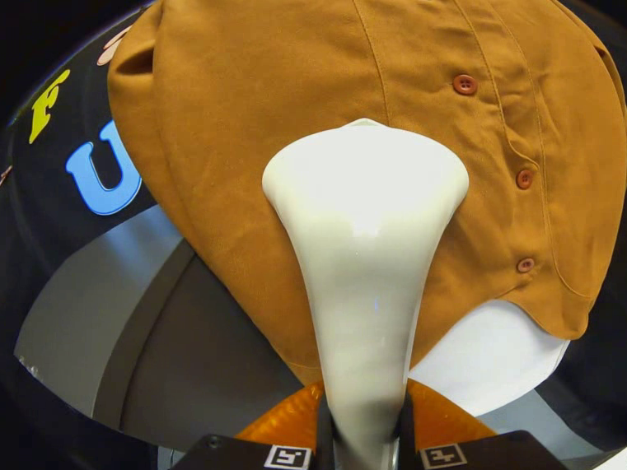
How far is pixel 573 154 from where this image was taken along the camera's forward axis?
0.437 feet

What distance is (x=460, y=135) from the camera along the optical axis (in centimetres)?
14.0

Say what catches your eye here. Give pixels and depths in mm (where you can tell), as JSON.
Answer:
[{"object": "garment steamer", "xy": [366, 232]}, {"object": "shirt", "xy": [296, 125], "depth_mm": 148}, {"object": "grey desk", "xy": [196, 372]}, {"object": "button placket", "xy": [493, 125], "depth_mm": 135}]

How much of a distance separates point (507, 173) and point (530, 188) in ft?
0.097

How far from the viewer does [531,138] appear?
13.8cm

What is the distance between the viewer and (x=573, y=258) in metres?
0.157

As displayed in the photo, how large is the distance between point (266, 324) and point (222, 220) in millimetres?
87

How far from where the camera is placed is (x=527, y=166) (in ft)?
0.472

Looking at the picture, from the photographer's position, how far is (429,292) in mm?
171

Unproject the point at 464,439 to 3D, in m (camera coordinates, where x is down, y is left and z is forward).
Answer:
(0.082, -0.049, 0.055)

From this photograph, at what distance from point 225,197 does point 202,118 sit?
0.062 metres

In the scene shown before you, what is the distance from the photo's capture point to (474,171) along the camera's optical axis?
146 millimetres

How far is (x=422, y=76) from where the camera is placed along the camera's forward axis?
0.128 metres

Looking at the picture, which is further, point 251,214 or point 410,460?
point 251,214

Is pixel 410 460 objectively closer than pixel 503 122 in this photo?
Yes

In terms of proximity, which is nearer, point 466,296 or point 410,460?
point 410,460

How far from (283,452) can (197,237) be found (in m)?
0.148

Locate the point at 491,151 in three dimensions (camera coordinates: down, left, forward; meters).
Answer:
(-0.068, -0.110, 0.140)
